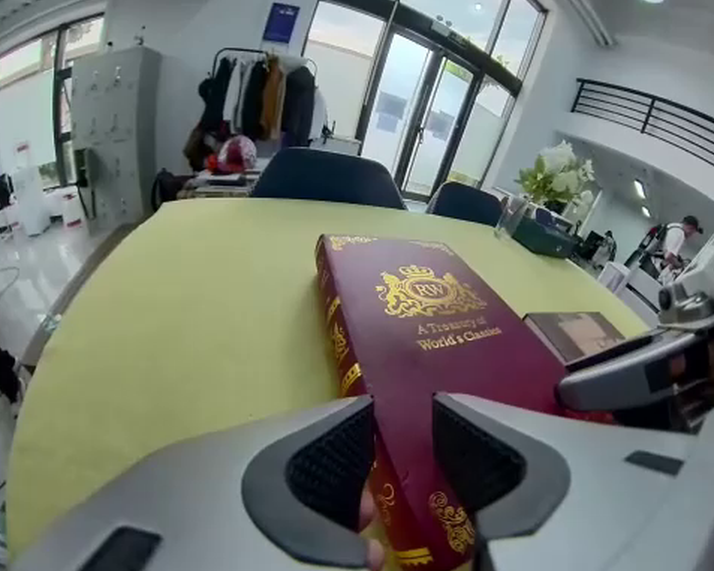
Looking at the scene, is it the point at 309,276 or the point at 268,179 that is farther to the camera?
the point at 268,179

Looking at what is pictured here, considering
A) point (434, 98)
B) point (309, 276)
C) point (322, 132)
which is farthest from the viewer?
point (434, 98)

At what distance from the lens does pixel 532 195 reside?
459mm

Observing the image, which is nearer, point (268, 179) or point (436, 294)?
point (436, 294)

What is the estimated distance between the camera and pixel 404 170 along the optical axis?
330.1cm

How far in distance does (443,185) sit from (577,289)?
49.7cm

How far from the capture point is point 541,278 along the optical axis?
1.337 feet

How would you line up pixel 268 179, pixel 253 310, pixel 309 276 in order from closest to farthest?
1. pixel 253 310
2. pixel 309 276
3. pixel 268 179

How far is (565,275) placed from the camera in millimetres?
470

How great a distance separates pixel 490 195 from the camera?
27.27 inches

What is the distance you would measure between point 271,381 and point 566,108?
5.848m

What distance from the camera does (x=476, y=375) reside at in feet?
0.389

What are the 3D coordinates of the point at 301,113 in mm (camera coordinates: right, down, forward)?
(-614, -1706, 1963)

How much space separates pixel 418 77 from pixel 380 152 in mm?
1244

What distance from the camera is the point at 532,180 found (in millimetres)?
431

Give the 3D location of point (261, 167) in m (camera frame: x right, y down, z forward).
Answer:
(-0.819, -0.966, 1.736)

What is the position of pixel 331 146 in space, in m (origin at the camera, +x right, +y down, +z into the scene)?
(-0.342, -1.616, 2.426)

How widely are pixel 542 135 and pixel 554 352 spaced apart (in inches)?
201.57

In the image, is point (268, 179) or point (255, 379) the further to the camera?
point (268, 179)

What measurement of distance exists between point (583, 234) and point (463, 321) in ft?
27.310

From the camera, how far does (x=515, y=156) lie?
313.4cm

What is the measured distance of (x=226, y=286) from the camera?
234 millimetres

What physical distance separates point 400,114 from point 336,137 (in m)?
1.196
